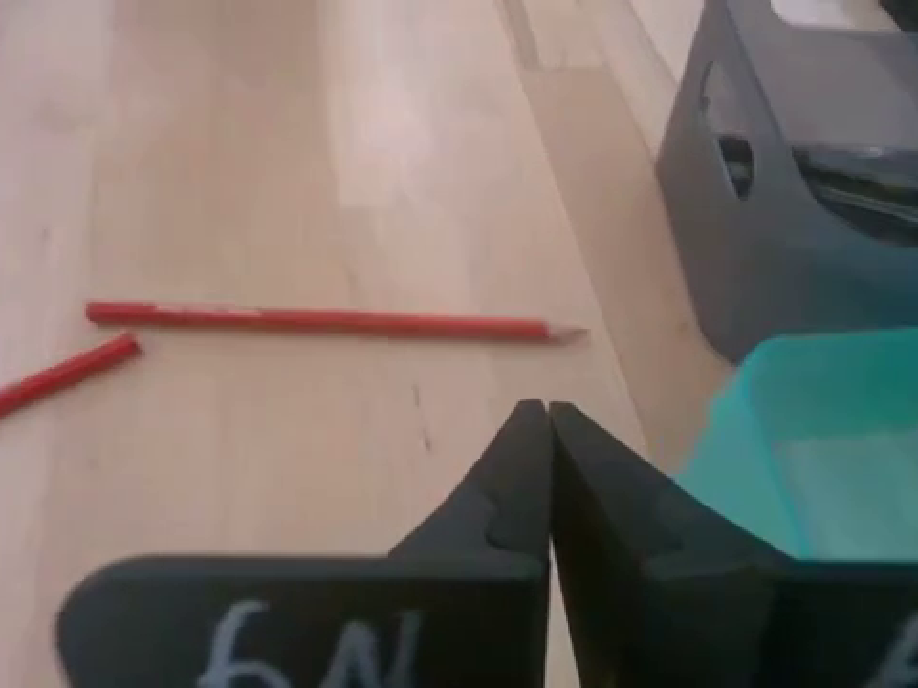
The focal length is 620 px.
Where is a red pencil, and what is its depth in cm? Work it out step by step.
Position in the image: (104, 312)
Endpoints: (86, 311), (583, 332)
Size in the image = √((583 - 86)² + (332 - 311)²) = 497 px
Physical size ≈ 17.6 cm
Depth = focal length × physical size / size in the image = 620 × 17.6 / 497 = 22.0 cm
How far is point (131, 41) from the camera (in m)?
0.29
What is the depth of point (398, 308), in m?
0.23
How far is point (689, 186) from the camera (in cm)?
24.4
